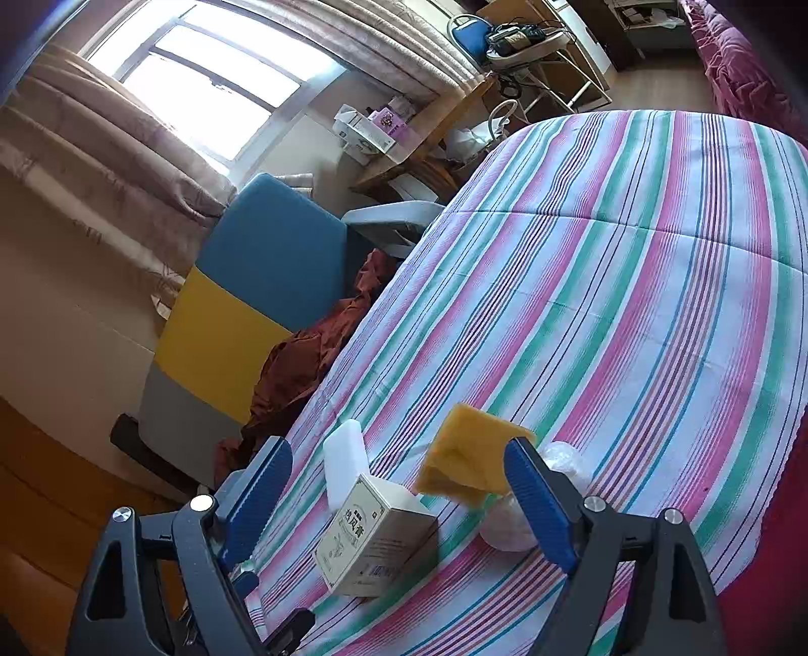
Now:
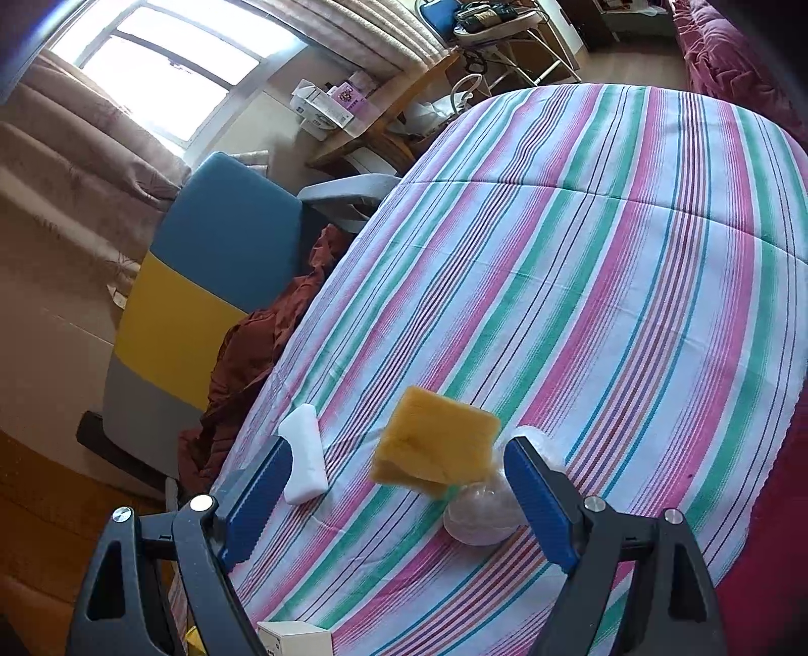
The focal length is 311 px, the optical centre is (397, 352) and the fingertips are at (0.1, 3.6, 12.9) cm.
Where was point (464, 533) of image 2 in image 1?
[498, 539]
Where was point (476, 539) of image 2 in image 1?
[509, 545]
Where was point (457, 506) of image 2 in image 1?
[493, 515]
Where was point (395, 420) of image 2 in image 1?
[441, 434]
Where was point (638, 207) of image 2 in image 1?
[664, 236]
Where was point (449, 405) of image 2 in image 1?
[491, 421]
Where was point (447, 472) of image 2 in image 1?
[487, 481]
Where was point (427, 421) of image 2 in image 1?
[471, 434]
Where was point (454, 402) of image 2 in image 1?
[496, 418]
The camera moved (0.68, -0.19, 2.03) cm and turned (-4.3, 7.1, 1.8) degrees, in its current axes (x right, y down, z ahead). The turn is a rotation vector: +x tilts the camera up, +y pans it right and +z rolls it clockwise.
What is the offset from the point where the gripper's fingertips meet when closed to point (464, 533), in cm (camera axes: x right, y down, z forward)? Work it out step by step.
Match in image 1: (498, 539)
Lens distortion: too large to triangulate
Depth ≈ 14.2 cm
Right of the camera ≈ 3.6 cm
Down from the camera ≈ 9.6 cm
Offset = (right, down, depth) - fingertips = (3.6, 9.6, 14.2) - (0.1, 3.6, 12.9) = (3.5, 6.0, 1.3) cm
Between the fingers? no
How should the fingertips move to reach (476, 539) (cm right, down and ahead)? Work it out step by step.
Match in image 1: (509, 545)
Lens distortion: too large to triangulate
Depth ≈ 13.9 cm
Right of the camera ≈ 4.2 cm
Down from the camera ≈ 9.9 cm
Offset = (right, down, depth) - fingertips = (4.2, 9.9, 13.9) - (0.1, 3.6, 12.9) = (4.1, 6.3, 1.0) cm
Between the fingers? no
